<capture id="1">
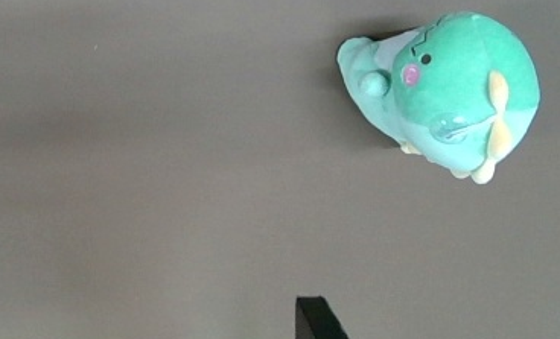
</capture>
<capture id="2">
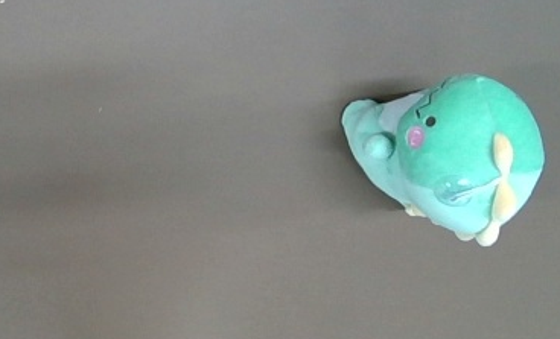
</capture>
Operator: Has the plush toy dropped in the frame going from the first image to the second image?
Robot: yes
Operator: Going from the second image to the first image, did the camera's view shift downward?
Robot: yes
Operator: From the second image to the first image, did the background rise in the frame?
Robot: yes
